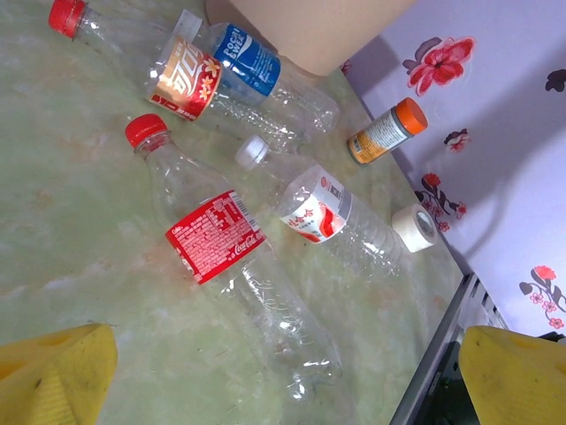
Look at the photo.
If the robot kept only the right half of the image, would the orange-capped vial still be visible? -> Yes
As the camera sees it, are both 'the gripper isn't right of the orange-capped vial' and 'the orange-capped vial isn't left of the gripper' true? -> Yes
